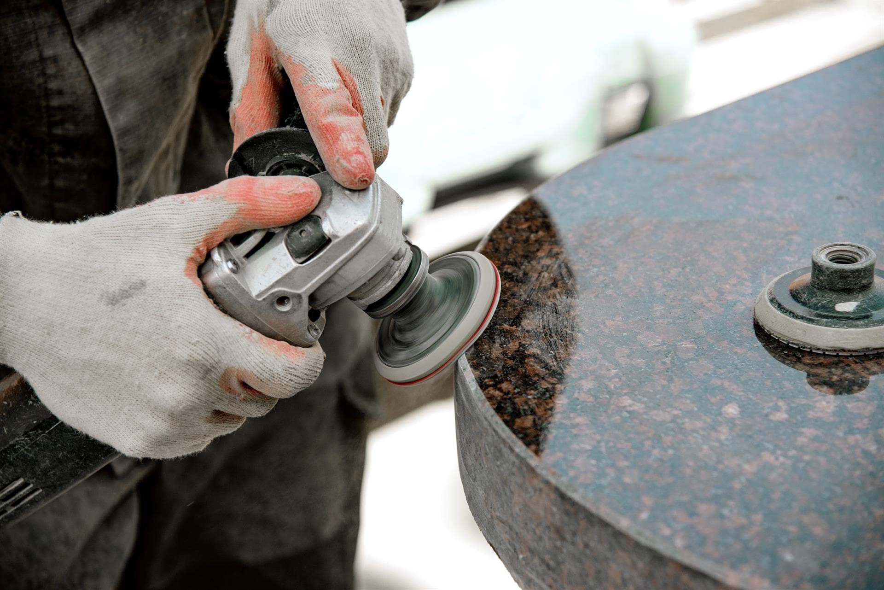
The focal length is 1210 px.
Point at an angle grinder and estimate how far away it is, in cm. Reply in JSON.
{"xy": [348, 268], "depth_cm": 72.7}
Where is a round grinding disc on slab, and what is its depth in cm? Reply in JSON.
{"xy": [439, 319], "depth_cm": 77.3}
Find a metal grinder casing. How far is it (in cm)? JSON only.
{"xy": [313, 262], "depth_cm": 71.7}
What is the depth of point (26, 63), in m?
0.87
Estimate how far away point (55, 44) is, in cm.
86.8
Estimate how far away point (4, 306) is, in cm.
72.5
